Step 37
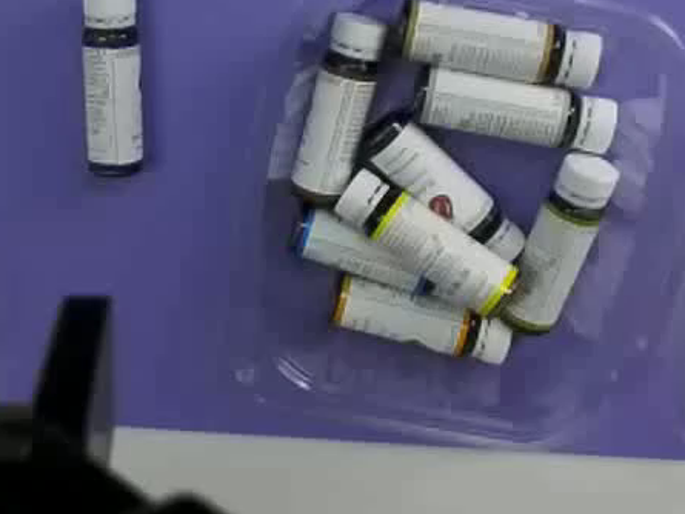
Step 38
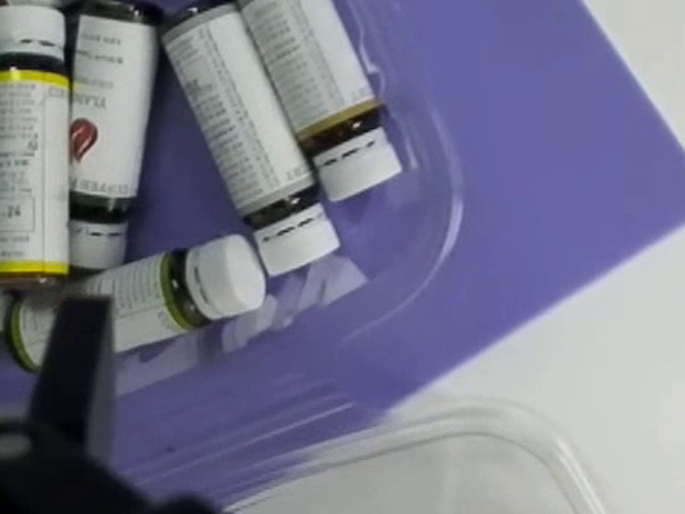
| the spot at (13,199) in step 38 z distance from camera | 301 mm |
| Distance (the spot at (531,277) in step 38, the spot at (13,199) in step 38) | 148 mm |
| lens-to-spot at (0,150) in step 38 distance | 302 mm |
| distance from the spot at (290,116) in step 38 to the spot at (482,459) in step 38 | 117 mm |
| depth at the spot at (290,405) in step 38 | 346 mm |
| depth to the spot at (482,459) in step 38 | 342 mm |
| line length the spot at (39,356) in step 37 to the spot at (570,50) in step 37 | 282 mm |
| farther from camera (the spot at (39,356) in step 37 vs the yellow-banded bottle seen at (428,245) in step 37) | the spot at (39,356) in step 37 |
